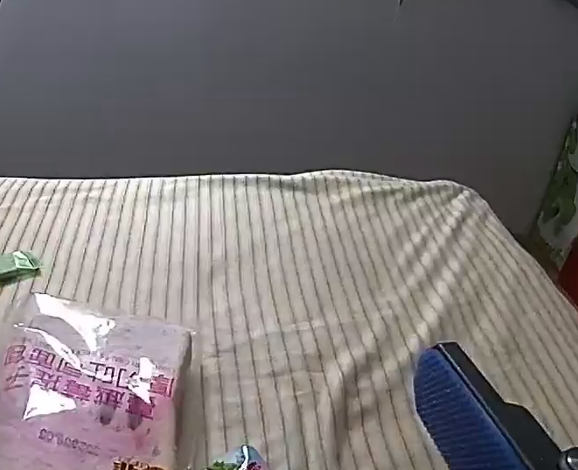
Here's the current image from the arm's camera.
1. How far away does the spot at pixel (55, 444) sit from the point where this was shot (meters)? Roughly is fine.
0.18 m
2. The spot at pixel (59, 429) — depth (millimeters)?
181 mm
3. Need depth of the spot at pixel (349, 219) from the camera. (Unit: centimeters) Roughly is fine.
41 cm
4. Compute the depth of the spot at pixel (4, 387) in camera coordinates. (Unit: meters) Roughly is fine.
0.19 m
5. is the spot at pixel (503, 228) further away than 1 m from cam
no
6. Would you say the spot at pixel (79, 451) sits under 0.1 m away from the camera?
no
